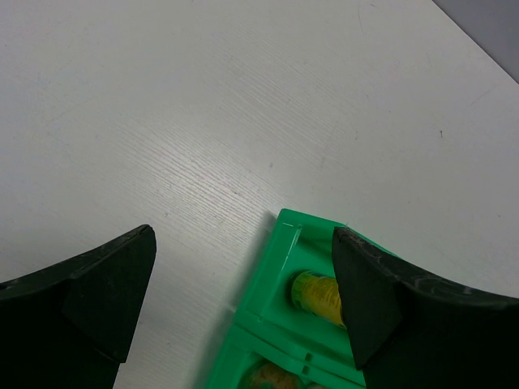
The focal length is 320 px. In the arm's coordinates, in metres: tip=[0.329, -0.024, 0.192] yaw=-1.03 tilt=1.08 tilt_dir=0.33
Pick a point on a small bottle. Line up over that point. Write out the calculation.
Small bottle: at (314, 291)
Going straight down, the gripper lands at: (185, 240)
Gap right in the picture ≈ 0.111 m
Gap up in the picture ≈ -0.048 m
Picture right, in the arm's axes = (cos(yaw), sin(yaw)) = (cos(-1.03), sin(-1.03)) = (0.515, -0.857)
Picture up, in the arm's axes = (-sin(yaw), cos(yaw)) = (0.857, 0.515)
Move = gap right × picture right + gap up × picture up = 0.111 × (0.515, -0.857) + (-0.048) × (0.857, 0.515) = (0.016, -0.120) m
Goal = tip + move = (0.329, -0.024) + (0.016, -0.120) = (0.345, -0.144) m
Distance to move = √(0.016² + (-0.120)²) = 0.121 m
Lined up to begin with (within 0.02 m)? 0.121 ≥ 0.02, so no
